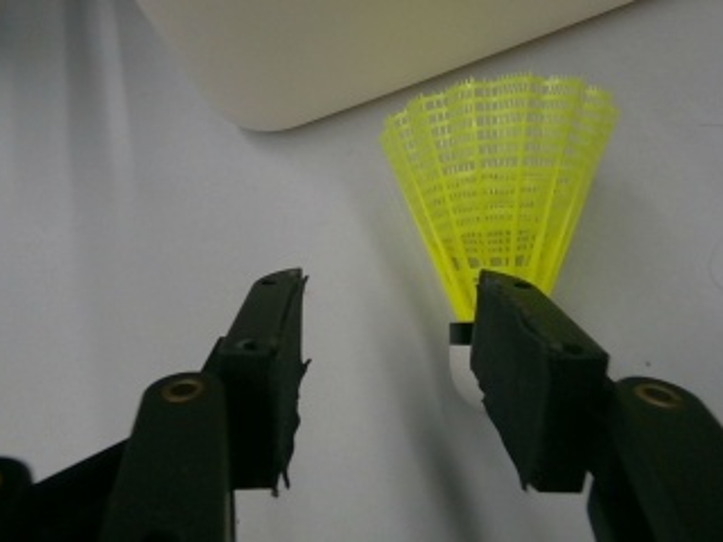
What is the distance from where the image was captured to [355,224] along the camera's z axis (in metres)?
0.17

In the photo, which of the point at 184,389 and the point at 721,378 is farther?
the point at 721,378

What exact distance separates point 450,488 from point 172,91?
0.20m

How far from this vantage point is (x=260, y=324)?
0.267 feet

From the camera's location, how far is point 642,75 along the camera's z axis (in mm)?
182

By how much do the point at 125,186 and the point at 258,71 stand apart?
0.08 m

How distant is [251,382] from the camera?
0.07 m

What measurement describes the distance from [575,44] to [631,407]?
0.560 feet

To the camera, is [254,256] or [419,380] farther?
[254,256]

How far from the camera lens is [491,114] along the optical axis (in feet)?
0.41

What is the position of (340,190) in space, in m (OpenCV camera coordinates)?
(-0.008, -0.030, 0.182)

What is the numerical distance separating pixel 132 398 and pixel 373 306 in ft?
0.28

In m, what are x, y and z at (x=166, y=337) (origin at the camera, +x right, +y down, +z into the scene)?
(-0.068, 0.023, 0.168)

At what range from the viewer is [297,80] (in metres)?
0.17

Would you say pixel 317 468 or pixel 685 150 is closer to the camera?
pixel 317 468

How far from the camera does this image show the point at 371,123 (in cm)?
19.2

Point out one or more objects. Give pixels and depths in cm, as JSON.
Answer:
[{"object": "yellow shuttlecock", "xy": [500, 179], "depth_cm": 12.9}]

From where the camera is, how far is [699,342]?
0.14 meters
